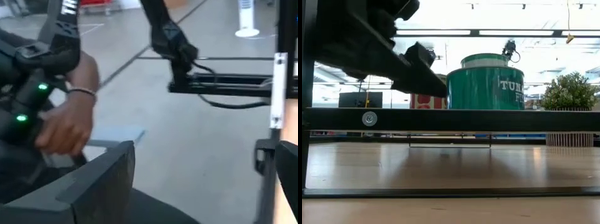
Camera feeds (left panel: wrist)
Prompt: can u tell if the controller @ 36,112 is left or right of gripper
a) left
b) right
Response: a)

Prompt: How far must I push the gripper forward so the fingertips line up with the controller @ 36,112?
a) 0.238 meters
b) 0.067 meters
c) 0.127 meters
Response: a)

